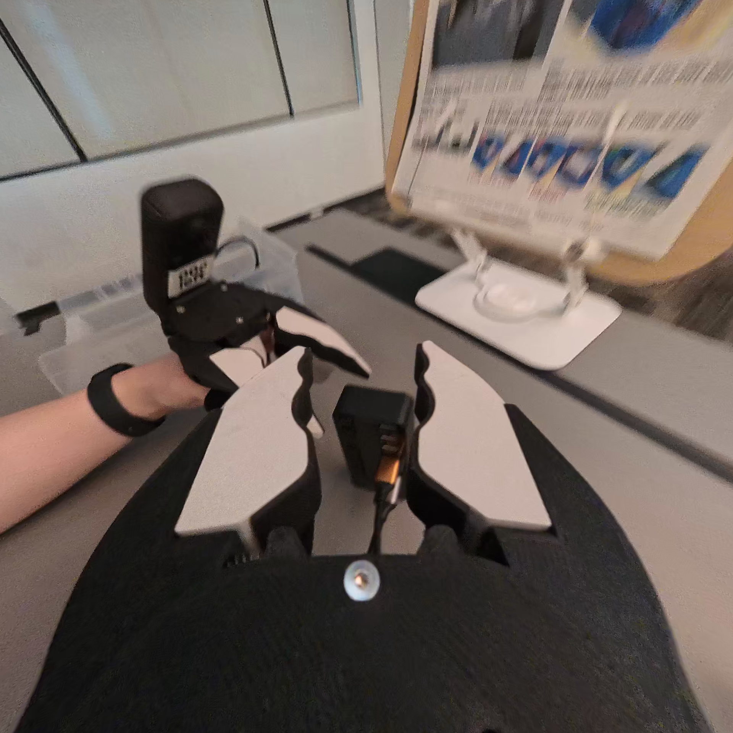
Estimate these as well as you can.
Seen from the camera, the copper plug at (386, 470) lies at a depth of twenty centimetres.
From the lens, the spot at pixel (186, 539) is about six centimetres away.
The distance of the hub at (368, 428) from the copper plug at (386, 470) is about three centimetres.
